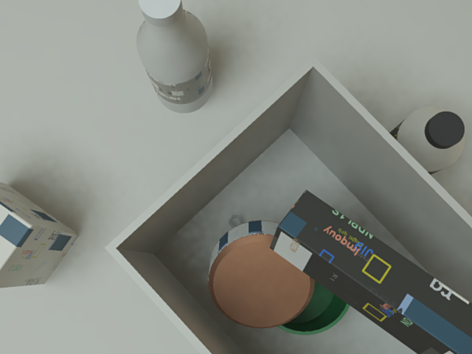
- Check whether the distance from the camera to the can at (256, 278) exceeds 93 cm.
[A] No
[B] Yes
- [A] No
- Estimate the camera's range to point (384, 282).
[A] 32.8 cm
[B] 46.6 cm
- [B] 46.6 cm
- Could you estimate how far point (430, 281) is from the camera?
[A] 47.0 cm
[B] 26.4 cm
- [A] 47.0 cm
- How far away from the viewer does the bottle at (175, 54) sit?
[A] 90.9 cm
[B] 54.0 cm
- [B] 54.0 cm
